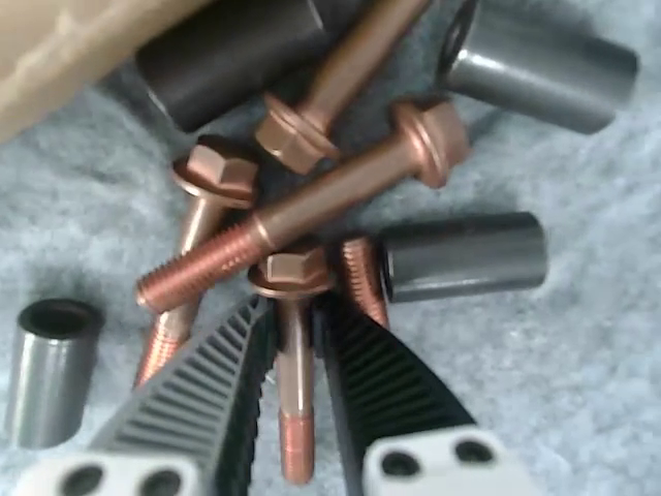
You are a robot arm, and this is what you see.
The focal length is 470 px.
How far from the camera would you say the point at 658,366 is in metres? Return JSON. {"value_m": 0.128}
Looking at this photo, what's the depth of the point at 490,414 in metres? Return JSON. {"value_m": 0.133}
What's the camera's distance to the point at 262,463 in metres? Return JSON. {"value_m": 0.139}
Identify whichever of the point at 234,354 and the point at 446,361 lies farther from the camera. Return JSON. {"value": "point at 446,361"}
